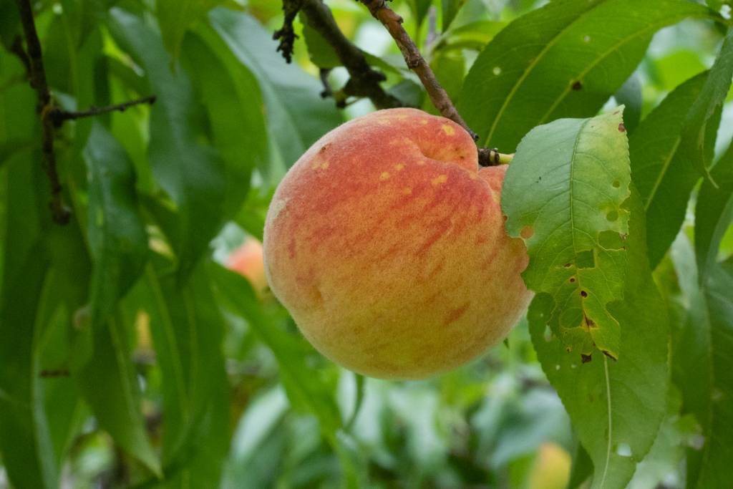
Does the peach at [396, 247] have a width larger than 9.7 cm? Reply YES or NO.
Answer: NO
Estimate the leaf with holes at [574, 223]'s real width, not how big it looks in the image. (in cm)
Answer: Around 3.1 cm across.
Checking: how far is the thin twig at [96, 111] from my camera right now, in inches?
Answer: About 16.7 in.
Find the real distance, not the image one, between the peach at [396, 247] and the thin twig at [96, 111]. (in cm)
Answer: Best guess: 13.9 cm.
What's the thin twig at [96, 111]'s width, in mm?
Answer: 3 mm, roughly.
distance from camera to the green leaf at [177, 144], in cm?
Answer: It's roughly 45.7 cm from the lens.
